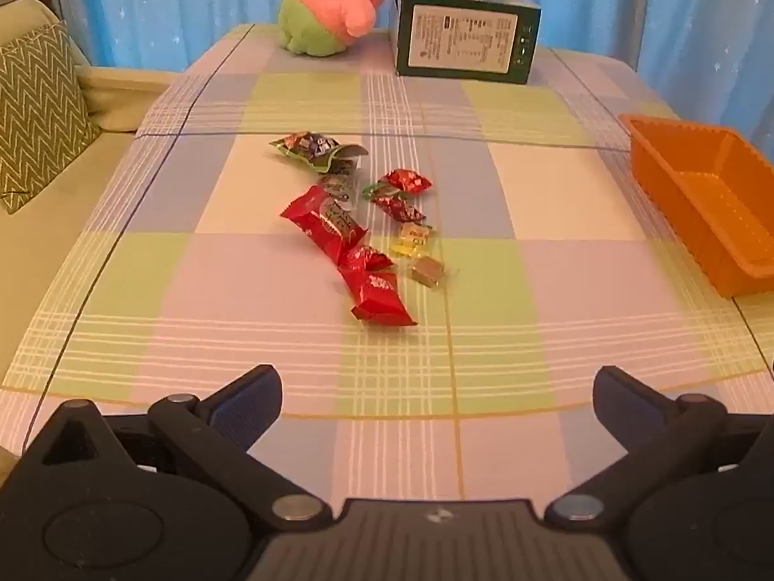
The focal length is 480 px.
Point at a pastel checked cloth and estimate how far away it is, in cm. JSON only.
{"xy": [184, 283], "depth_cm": 35.3}
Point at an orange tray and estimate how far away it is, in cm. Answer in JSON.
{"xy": [746, 225], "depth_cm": 51.5}
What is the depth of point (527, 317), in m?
0.374
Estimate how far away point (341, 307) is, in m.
0.358
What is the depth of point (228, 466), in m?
0.067
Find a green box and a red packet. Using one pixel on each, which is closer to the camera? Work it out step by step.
Green box: pixel (477, 33), depth: about 64.4 cm
Red packet: pixel (313, 213), depth: about 37.4 cm
Depths: 37.4 < 64.4
Closer: red packet
